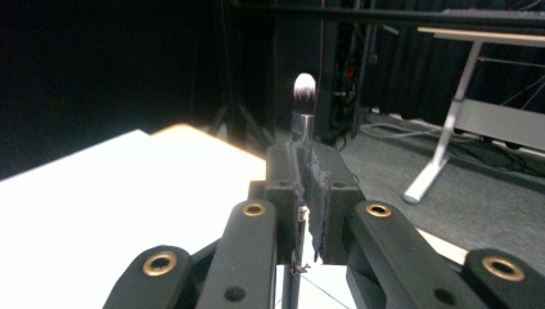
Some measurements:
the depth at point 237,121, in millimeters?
around 1560 mm

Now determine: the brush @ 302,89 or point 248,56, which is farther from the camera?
point 248,56

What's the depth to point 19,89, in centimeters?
around 86.5 cm

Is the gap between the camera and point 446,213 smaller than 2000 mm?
yes

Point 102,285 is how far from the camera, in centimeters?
around 26.9 cm

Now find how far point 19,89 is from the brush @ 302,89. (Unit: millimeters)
around 1123 mm

